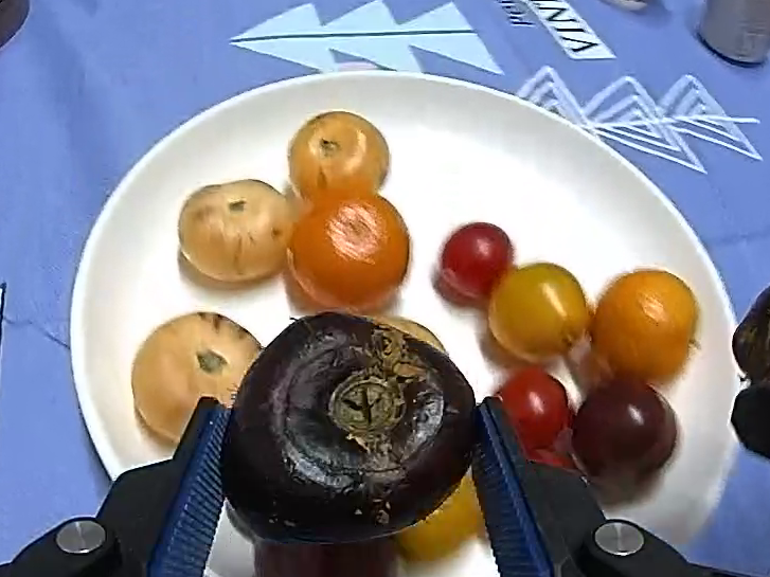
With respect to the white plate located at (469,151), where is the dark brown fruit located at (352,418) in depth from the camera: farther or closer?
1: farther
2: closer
2
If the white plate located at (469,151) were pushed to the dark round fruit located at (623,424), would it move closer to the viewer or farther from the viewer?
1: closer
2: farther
1
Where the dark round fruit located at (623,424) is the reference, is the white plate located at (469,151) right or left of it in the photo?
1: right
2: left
2
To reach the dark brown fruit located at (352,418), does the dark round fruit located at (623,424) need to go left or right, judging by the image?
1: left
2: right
1
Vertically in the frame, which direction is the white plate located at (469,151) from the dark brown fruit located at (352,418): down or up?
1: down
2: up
2
